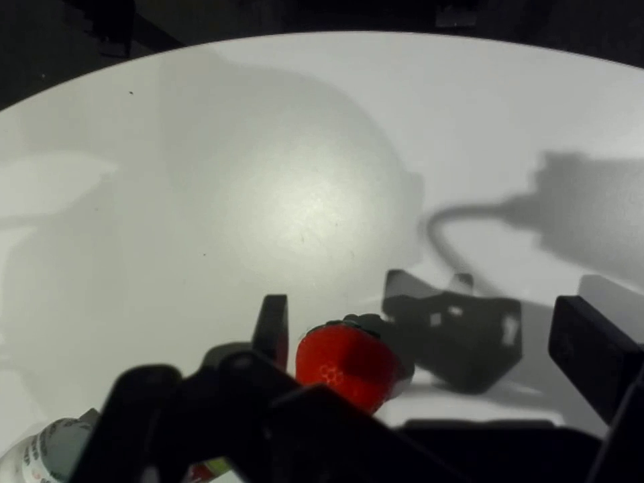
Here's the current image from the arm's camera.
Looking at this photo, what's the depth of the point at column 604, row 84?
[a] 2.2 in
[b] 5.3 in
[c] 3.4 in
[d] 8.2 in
[d] 8.2 in
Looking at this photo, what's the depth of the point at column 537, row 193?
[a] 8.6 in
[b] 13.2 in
[a] 8.6 in
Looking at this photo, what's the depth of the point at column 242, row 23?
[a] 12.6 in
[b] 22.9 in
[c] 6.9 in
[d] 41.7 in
[d] 41.7 in
